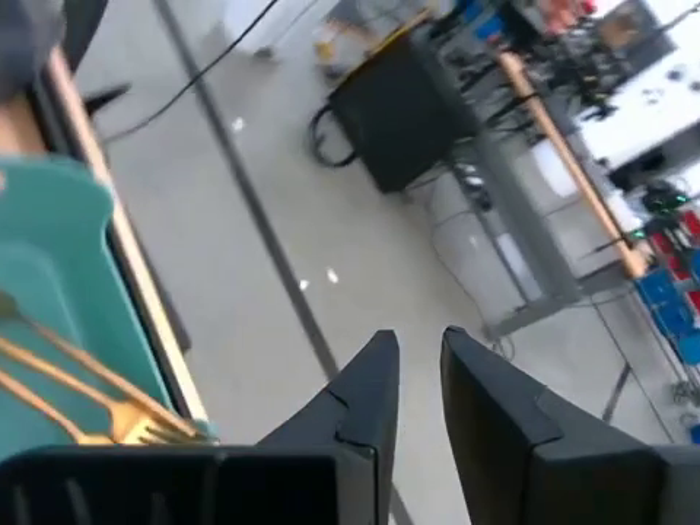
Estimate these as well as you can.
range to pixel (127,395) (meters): 0.3
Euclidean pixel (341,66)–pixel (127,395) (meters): 2.8
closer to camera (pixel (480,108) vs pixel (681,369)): pixel (480,108)
